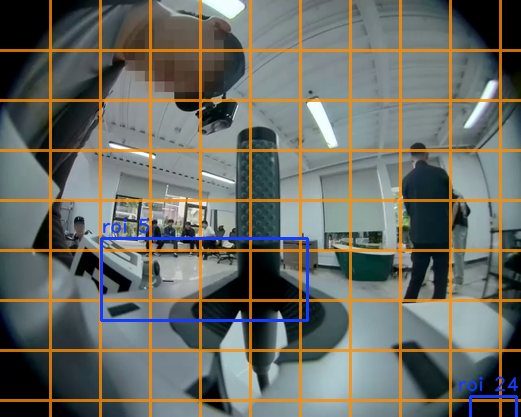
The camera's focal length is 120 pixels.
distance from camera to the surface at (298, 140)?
about 6.2 ft

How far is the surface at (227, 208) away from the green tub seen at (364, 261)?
about 16.1 ft

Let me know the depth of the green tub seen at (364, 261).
about 5.7 ft

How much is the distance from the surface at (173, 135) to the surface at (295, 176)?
about 11.1 ft

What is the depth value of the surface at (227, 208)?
about 17.1 ft

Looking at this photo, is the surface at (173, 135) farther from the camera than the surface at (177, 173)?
no

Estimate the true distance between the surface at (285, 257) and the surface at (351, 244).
about 5.6 ft

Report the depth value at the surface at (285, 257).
about 9.5 ft

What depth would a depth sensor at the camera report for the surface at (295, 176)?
about 12.0 ft

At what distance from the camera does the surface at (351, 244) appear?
about 8.5 ft

